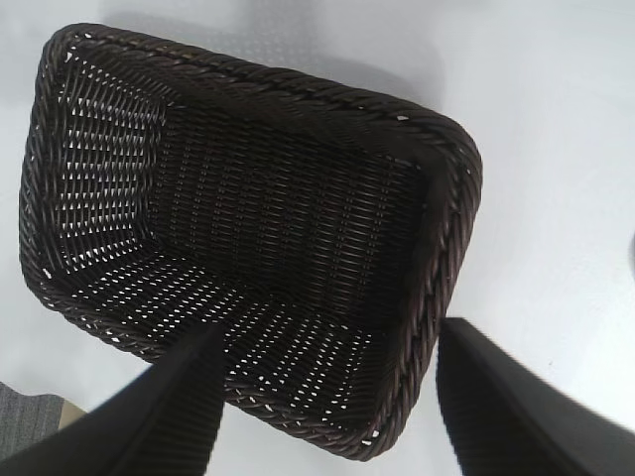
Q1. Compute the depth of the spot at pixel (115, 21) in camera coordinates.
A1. 424 millimeters

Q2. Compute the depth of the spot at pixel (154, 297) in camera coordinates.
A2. 371 millimeters

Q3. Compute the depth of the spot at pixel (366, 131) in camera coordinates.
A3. 282 millimeters

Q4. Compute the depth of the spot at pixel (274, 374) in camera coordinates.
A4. 318 millimeters

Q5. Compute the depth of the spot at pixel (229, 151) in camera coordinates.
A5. 390 millimeters

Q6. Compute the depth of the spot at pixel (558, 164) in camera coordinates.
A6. 317 millimeters

